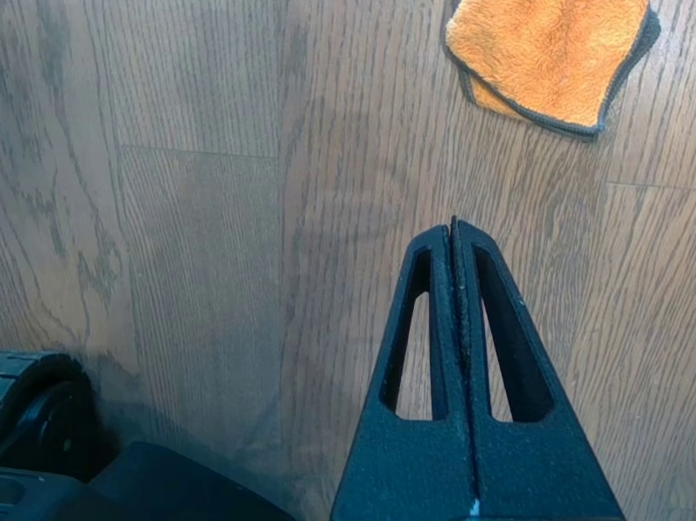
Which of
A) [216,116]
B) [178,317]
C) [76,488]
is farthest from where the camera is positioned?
[178,317]

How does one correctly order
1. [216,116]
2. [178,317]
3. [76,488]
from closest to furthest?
[76,488], [216,116], [178,317]

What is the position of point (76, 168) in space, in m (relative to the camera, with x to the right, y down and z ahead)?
(-0.218, -0.075, 0.477)

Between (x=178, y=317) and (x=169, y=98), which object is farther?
(x=178, y=317)

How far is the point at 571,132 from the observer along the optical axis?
0.396 meters

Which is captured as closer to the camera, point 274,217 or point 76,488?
point 76,488

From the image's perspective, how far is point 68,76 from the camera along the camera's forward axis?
0.450 m

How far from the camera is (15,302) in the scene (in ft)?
1.748

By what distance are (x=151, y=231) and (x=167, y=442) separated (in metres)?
0.218

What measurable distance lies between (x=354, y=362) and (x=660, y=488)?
1.059 ft

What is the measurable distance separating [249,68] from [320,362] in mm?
252

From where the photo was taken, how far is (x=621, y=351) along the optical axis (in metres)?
0.464

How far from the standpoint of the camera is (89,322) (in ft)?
1.737

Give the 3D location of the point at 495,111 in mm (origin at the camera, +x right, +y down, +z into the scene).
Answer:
(108, -110, 408)

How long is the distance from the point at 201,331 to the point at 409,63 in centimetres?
29.1

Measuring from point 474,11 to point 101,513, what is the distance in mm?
392

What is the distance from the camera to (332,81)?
421mm

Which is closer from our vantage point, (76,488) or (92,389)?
(76,488)

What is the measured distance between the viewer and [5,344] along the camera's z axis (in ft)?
1.809

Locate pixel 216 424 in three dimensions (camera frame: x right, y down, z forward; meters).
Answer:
(-0.125, 0.157, 0.550)

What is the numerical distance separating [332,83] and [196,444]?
0.367 metres

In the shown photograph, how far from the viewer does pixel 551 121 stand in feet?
1.265

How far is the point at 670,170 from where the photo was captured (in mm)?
404
